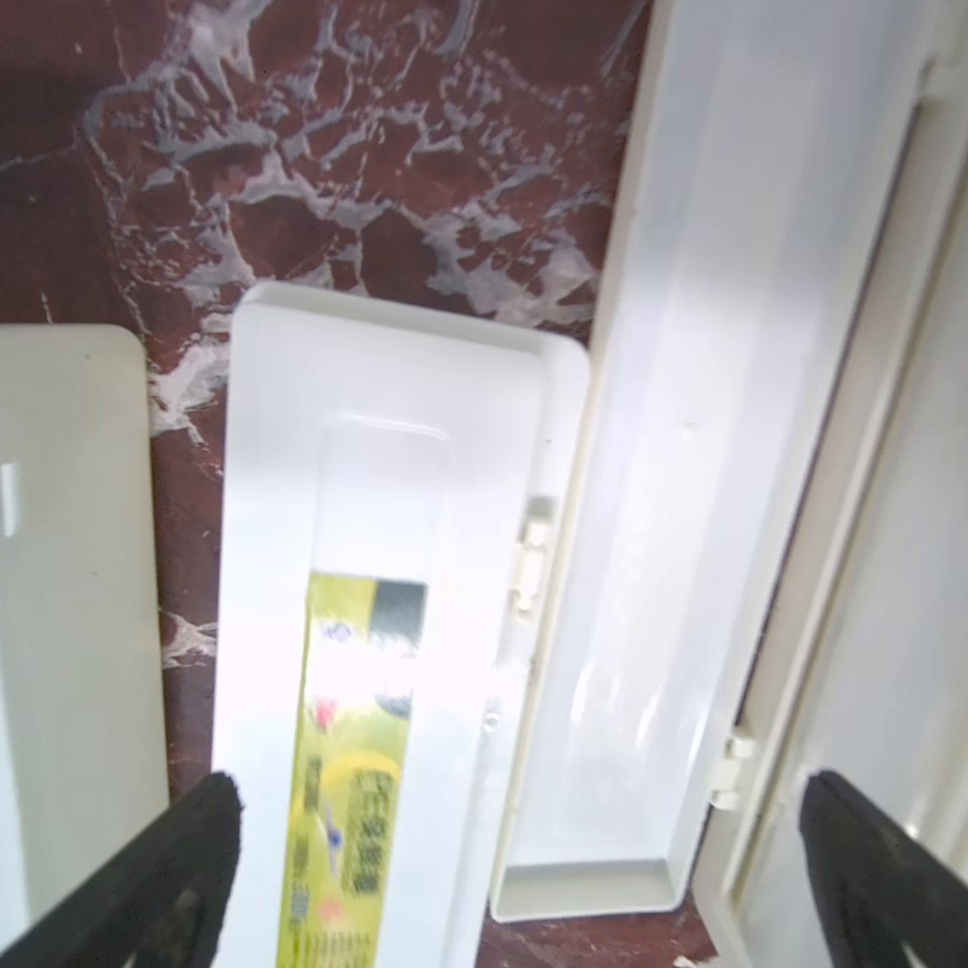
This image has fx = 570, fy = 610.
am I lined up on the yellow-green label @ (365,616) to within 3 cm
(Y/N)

N

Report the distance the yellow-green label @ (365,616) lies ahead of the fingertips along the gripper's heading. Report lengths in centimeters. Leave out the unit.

5.9

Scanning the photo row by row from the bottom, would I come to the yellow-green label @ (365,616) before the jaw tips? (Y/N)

N

